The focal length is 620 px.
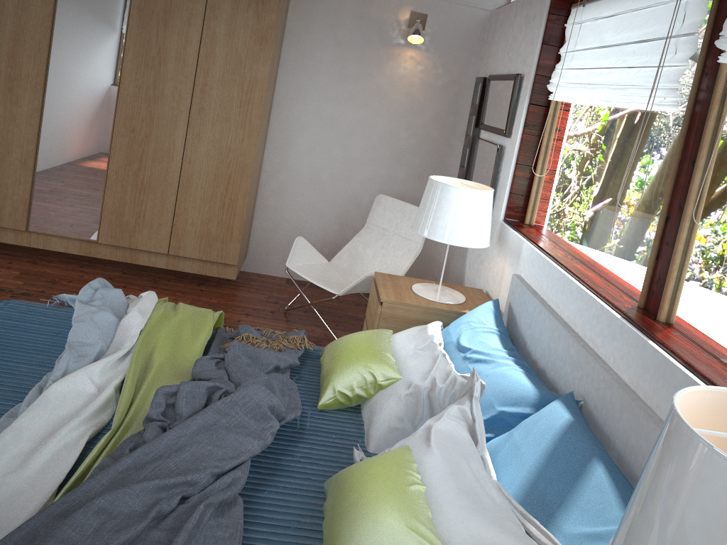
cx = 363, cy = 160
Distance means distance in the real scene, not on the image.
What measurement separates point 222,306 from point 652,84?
2754 millimetres

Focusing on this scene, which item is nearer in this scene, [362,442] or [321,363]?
[362,442]

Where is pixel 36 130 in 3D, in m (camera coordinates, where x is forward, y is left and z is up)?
(3.78, 1.99, 0.18)

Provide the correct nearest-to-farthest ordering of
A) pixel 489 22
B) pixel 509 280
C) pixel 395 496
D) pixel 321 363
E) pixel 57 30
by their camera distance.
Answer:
1. pixel 395 496
2. pixel 321 363
3. pixel 509 280
4. pixel 57 30
5. pixel 489 22

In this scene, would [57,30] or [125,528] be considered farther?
[57,30]

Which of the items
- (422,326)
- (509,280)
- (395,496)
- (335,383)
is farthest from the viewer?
(509,280)

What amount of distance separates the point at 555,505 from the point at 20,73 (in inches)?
142

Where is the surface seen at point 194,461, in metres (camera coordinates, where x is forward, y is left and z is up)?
(1.63, 0.45, -0.79)

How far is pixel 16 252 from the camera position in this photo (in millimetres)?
4093

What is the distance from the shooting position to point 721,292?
5.74ft

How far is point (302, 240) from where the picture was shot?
13.0ft

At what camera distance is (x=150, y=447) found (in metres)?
1.64

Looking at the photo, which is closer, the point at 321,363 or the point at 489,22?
the point at 321,363

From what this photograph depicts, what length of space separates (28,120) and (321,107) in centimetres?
187

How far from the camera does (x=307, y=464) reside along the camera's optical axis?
193 centimetres

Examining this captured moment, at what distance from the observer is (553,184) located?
3.11 meters

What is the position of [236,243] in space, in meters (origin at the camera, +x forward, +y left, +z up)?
(3.93, 0.81, -0.53)

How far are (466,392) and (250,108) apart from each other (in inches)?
93.0

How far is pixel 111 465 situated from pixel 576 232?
6.65ft

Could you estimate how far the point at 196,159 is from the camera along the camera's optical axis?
385 cm

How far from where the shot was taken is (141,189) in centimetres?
385

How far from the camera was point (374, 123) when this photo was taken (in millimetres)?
4480

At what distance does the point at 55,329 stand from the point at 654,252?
2292 mm
